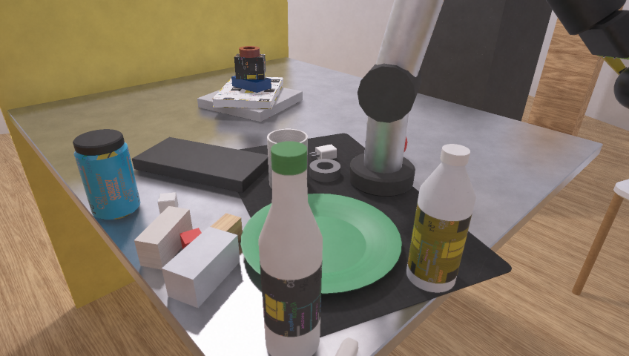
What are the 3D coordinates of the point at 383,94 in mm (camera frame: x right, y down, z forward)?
(108, -130, 631)

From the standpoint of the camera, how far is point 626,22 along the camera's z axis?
49.3 cm

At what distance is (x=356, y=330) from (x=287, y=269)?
155 millimetres

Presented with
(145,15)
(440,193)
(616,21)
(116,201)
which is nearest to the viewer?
(440,193)

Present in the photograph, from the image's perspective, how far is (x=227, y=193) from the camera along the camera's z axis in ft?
2.343

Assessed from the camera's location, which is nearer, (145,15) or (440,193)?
(440,193)

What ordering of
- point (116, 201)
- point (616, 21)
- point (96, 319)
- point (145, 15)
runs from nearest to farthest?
point (616, 21), point (116, 201), point (145, 15), point (96, 319)

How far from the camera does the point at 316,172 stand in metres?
0.748

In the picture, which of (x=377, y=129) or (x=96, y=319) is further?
(x=96, y=319)

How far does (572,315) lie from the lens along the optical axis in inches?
55.73

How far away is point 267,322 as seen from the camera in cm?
40.7

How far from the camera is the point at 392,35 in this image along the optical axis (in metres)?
0.605

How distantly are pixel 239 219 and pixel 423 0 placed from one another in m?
0.404

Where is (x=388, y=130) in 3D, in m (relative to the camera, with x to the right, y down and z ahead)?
(0.122, -0.078, 0.672)

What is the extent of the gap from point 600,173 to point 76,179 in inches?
103.68

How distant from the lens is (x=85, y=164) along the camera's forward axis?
58.6cm

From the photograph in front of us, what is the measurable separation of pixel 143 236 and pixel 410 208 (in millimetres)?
413

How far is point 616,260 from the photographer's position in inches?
65.91

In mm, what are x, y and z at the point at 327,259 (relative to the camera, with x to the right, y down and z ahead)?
(18, 112, 556)

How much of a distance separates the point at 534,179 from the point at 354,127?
0.406 m

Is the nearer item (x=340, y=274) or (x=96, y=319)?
(x=340, y=274)

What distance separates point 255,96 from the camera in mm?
1046

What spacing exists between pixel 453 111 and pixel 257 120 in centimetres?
53.0
